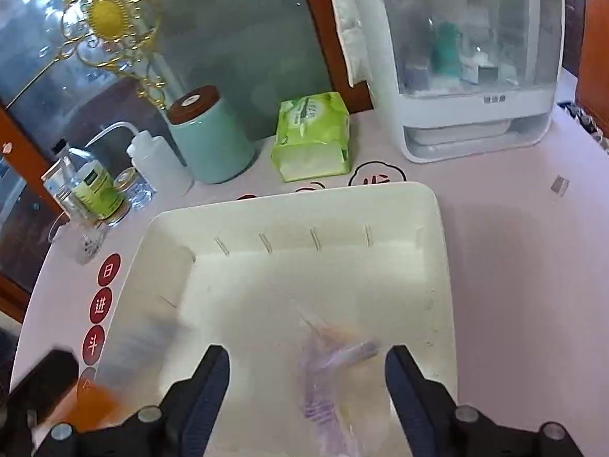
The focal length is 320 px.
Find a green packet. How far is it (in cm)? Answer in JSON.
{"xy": [312, 125], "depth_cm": 38.1}
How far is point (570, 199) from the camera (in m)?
0.300
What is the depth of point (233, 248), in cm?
38.2
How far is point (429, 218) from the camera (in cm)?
26.6
